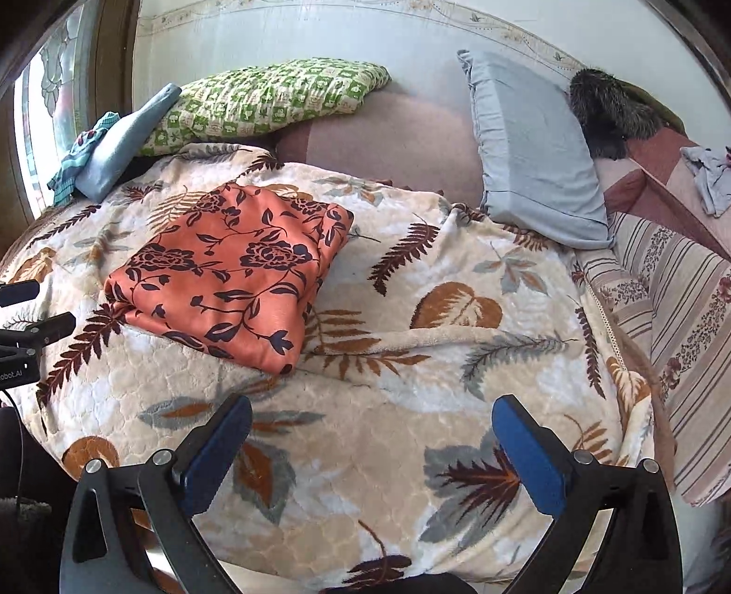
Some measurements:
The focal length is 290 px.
The image puts the grey-blue pillow near [533, 150] at a depth of 50.2 cm.
Measured point to point, the grey-blue pillow near [533, 150] and the spot at pixel [299, 259] are 56.7 cm apart.
The distance from the camera to the spot at pixel [314, 492] is 19.0 cm.
The spot at pixel [299, 259] is at a depth of 29.8 cm.
